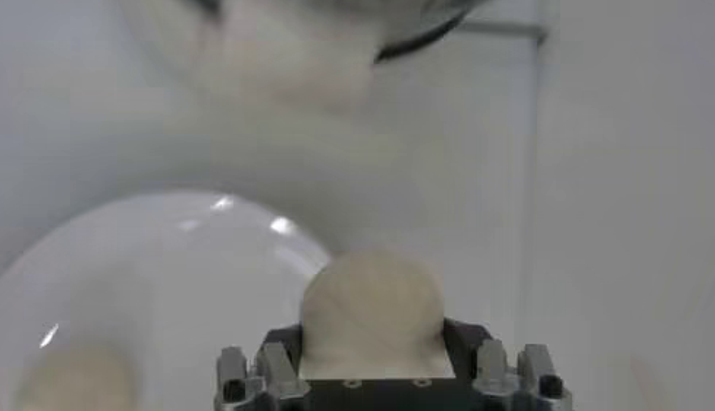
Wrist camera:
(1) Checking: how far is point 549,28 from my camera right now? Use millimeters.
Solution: 577 millimeters
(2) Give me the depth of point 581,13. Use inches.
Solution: 21.0 inches
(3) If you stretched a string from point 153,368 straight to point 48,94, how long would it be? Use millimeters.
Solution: 229 millimeters
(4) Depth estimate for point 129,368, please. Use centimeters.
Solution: 37.4 centimeters
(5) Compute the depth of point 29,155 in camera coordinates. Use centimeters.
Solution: 36.3 centimeters
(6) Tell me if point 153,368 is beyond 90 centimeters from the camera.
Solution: no
